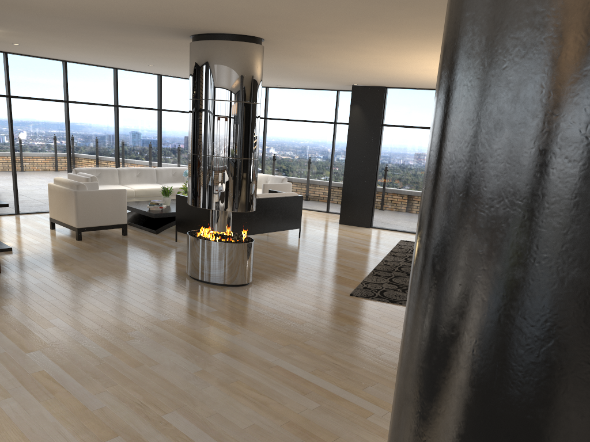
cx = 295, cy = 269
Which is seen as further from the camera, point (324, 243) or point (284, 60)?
point (324, 243)

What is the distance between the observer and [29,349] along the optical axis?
4.06 m

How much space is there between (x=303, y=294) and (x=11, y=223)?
5561mm

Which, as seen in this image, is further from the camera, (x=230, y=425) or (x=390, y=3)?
(x=390, y=3)

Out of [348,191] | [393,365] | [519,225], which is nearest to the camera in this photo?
[519,225]

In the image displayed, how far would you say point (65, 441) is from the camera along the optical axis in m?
2.96

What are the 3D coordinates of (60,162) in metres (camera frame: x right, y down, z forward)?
(-4.41, -2.02, 9.56)

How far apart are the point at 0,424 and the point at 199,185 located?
133 inches

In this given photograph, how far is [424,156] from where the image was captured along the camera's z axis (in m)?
9.76

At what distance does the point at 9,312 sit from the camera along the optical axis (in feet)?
15.6

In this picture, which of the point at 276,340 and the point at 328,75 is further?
the point at 328,75

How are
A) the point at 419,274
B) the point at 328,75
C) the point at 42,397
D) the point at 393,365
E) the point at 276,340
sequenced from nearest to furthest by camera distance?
the point at 419,274
the point at 42,397
the point at 393,365
the point at 276,340
the point at 328,75

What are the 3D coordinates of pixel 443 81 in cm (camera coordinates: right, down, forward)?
(29, -37, 100)

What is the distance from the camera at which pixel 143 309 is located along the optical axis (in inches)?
199

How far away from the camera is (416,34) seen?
460cm

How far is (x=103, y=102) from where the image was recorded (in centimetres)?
989

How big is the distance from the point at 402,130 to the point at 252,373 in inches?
285

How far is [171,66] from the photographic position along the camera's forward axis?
886 cm

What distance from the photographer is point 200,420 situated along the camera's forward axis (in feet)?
10.7

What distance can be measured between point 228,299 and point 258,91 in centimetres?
228

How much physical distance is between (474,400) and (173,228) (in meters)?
8.43

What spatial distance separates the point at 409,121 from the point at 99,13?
6.44 metres

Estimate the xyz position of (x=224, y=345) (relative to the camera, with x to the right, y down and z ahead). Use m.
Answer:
(-0.60, 0.65, 4.38)
